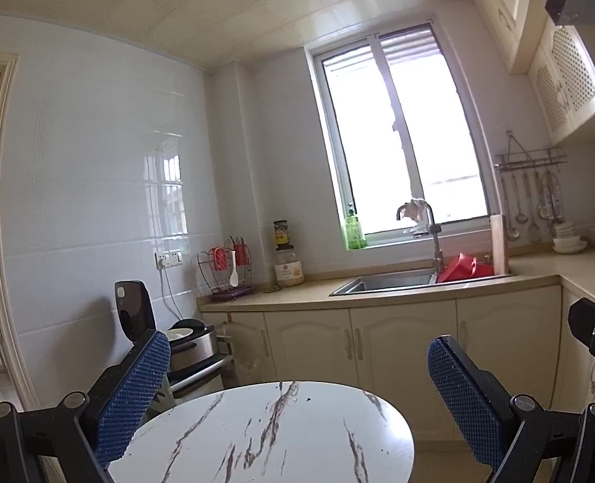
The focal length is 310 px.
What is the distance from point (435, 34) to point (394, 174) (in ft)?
2.976

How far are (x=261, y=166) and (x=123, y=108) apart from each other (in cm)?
82.8

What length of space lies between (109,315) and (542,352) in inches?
60.98

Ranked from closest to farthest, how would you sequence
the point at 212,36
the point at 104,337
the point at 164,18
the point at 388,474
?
the point at 388,474, the point at 104,337, the point at 164,18, the point at 212,36

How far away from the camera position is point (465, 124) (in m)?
1.400

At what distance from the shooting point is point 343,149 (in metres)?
1.702

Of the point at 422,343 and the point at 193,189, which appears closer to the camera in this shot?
the point at 422,343

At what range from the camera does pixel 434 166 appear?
148.6 centimetres

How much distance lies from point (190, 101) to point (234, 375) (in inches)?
58.66

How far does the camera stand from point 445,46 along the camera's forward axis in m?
1.385

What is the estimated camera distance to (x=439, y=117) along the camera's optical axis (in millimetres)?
1459

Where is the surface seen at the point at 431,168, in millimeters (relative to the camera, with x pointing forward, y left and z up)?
(1491, -682, 375)

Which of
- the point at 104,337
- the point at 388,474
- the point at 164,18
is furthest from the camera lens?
the point at 164,18

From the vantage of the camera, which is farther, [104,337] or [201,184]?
[201,184]

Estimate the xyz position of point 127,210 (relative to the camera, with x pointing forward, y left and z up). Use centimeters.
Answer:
(119.7, 70.9, 13.6)

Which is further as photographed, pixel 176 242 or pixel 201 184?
pixel 201 184

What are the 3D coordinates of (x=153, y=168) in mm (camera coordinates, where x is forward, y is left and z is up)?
(1356, 673, 348)

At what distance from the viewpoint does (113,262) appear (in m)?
1.090

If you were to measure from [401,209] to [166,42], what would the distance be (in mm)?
1548

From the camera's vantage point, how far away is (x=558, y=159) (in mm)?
1099

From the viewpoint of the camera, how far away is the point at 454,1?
1252mm

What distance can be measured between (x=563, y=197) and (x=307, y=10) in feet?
5.300

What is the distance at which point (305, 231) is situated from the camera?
1.699 meters
